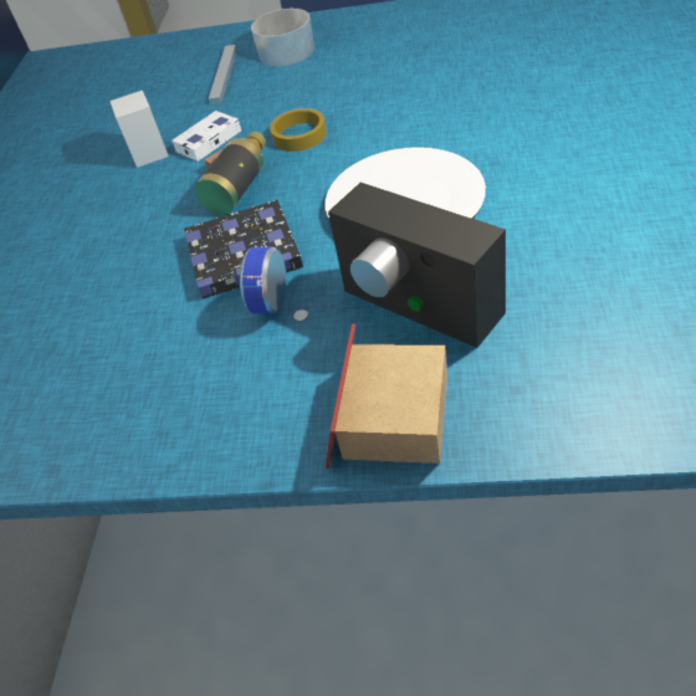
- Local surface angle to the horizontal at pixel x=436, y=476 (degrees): 0
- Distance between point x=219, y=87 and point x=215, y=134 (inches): 7.2
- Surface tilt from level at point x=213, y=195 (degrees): 90
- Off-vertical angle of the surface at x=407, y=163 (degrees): 74
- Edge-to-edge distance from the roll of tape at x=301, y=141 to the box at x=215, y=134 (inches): 2.7
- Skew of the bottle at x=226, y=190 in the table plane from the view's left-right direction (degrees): 69
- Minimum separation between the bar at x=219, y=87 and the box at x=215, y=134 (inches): 2.7
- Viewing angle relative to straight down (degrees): 43
